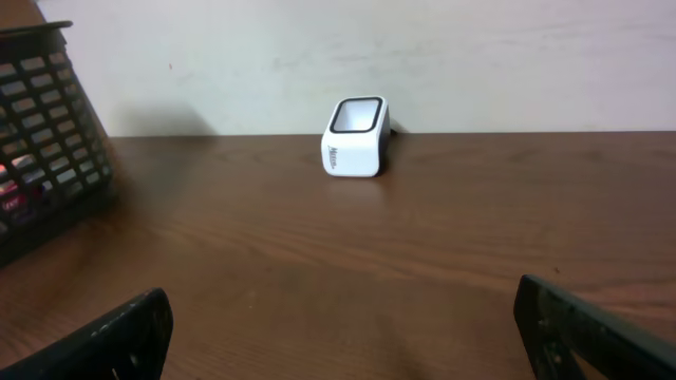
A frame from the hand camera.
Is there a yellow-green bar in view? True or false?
false
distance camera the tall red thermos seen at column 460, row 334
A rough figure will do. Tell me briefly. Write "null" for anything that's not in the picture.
null
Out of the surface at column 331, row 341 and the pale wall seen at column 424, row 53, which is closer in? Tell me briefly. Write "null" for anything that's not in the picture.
It looks like the surface at column 331, row 341 is nearer.
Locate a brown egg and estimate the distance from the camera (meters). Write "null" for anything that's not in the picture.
null
